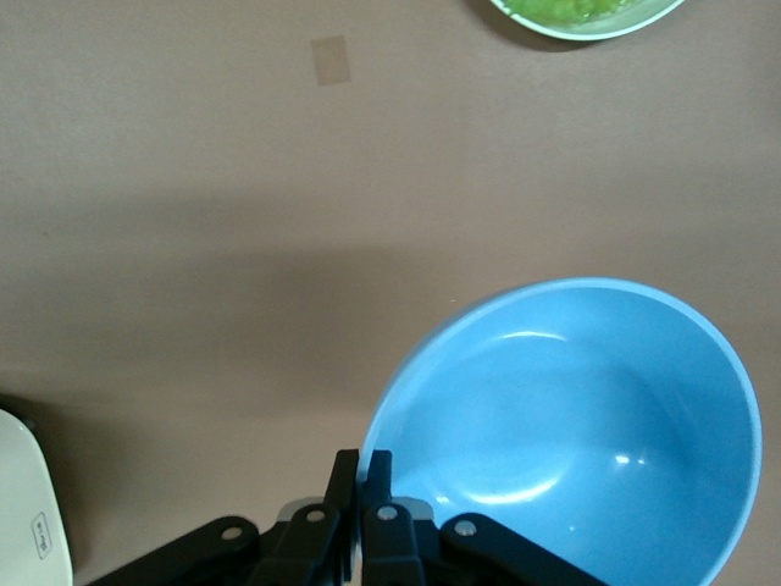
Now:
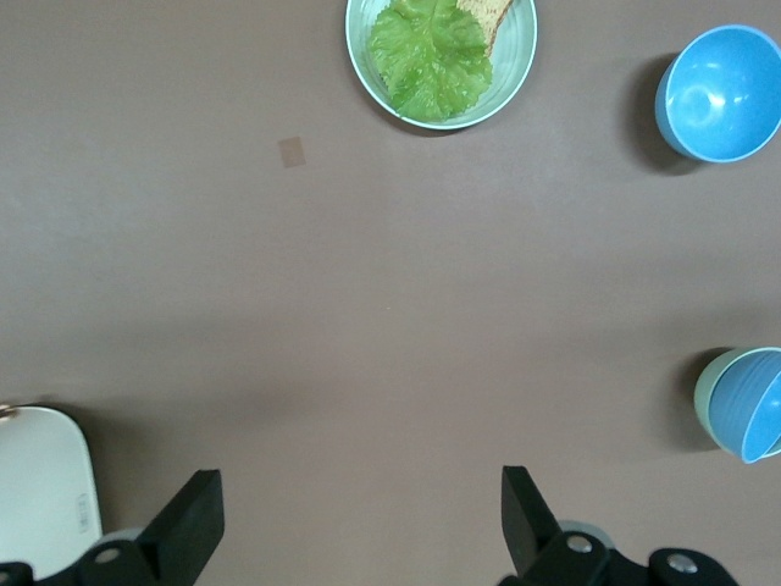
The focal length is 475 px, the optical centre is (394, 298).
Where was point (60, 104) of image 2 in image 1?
out of view
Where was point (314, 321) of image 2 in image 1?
[347, 310]
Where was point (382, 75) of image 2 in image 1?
out of view
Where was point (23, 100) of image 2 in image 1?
out of view
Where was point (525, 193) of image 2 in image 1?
[669, 150]
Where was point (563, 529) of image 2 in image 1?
on the gripper
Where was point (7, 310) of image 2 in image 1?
out of view
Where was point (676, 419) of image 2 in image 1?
out of view
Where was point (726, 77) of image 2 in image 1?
out of view
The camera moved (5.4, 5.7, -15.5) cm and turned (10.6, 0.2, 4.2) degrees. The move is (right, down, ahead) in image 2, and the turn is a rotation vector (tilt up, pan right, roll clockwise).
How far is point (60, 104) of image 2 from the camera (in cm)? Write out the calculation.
Match in image 1: out of view, so can't triangulate
Depth by eye ≈ 47.7 cm
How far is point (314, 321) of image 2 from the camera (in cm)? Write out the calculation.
Match in image 1: (347, 310)
Lens distortion: small
Without the rotation = (347, 310) rotated by (-10.6, -0.2, -4.2) degrees = (349, 403)
Parallax in y = 403 - 321 = 82 px
Pixels from centre = 403 - 298 = 105 px
Depth = (focal length × move down - pixels from centre × move ahead) / parallax = (475 × 5.7 - 105 × (-15.5)) / 82 = (2707.5 - (-1627.5)) / 82 = 4335 / 82 = 52.9 cm
